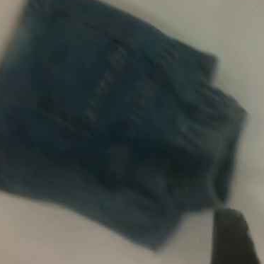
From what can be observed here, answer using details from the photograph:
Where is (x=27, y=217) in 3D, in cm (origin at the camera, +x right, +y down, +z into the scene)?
(-11.3, 9.2, 47.5)

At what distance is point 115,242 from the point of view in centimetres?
47.0

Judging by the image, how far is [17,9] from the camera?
19.54 inches

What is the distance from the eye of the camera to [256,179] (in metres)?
0.473

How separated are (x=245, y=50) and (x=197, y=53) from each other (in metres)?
0.057

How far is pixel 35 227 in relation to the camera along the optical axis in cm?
47.3

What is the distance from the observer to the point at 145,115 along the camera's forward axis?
454mm

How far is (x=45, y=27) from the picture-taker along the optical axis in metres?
0.474

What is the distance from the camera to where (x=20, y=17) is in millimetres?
487

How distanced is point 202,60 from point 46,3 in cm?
18.5

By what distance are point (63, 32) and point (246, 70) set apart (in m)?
0.208

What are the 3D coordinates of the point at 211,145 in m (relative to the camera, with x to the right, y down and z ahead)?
(0.085, 0.015, 0.460)

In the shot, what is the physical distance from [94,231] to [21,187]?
0.092 m

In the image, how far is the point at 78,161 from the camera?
46.4 cm
